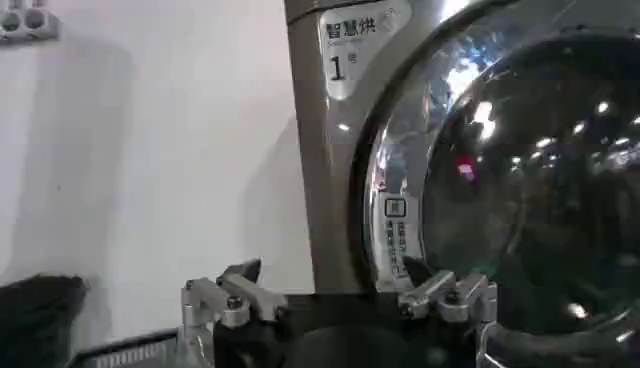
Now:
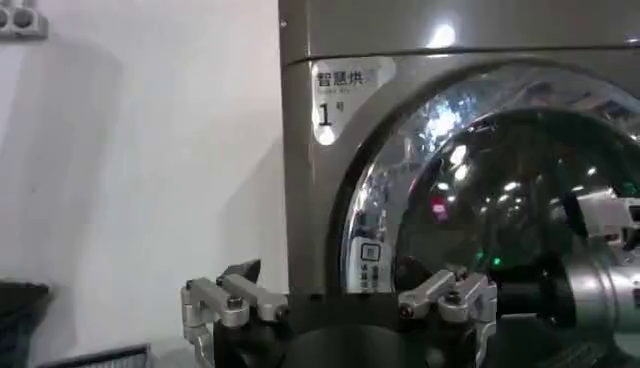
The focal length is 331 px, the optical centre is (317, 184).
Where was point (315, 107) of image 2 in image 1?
[326, 61]
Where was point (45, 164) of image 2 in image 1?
[68, 161]
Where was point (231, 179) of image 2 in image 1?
[248, 163]
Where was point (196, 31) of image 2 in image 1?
[202, 15]
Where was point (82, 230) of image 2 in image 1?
[108, 223]
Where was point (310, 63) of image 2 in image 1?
[317, 14]
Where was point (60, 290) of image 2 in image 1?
[93, 281]
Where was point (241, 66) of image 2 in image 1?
[249, 47]
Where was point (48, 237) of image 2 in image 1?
[77, 231]
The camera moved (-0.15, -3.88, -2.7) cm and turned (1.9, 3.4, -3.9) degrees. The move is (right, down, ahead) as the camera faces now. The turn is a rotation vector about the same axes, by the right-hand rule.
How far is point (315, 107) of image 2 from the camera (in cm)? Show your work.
In image 1: (326, 61)
Lens distortion: small
With the camera's turn undone = (326, 61) rotated by (-1.9, -3.4, 3.9) degrees = (314, 74)
Shift in y = 74 - 107 = -33 px
Pixels from centre = 74 - 184 = -110 px
Depth = (focal length * move down - pixels from centre * move ahead) / shift = (331 * (-3.88) - (-110) * (-2.7)) / (-33) = (-1284.28 - 297) / (-33) = -1581.28 / (-33) = 47.9 cm
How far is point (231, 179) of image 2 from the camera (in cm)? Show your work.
In image 1: (248, 163)
Lens distortion: small
With the camera's turn undone = (248, 163) rotated by (-1.9, -3.4, 3.9) degrees = (229, 168)
Shift in y = 168 - 179 = -11 px
Pixels from centre = 168 - 184 = -16 px
Depth = (focal length * move down - pixels from centre * move ahead) / shift = (331 * (-3.88) - (-16) * (-2.7)) / (-11) = (-1284.28 - 43.2) / (-11) = -1327.48 / (-11) = 120.7 cm
